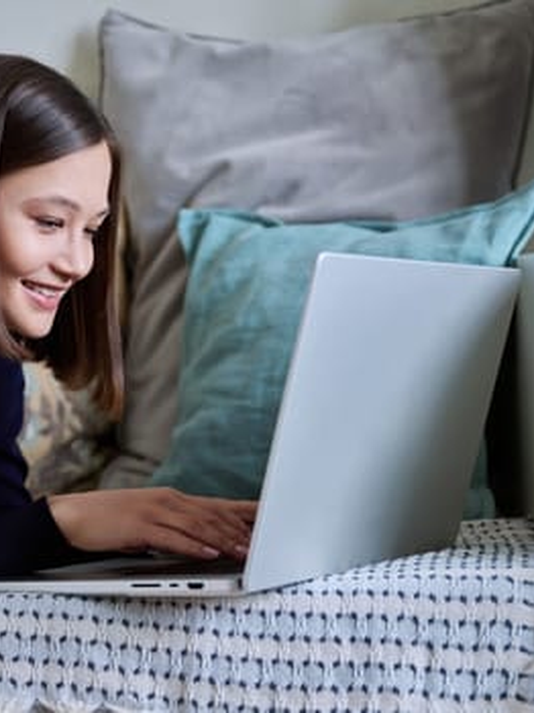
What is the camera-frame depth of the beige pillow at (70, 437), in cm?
251.0
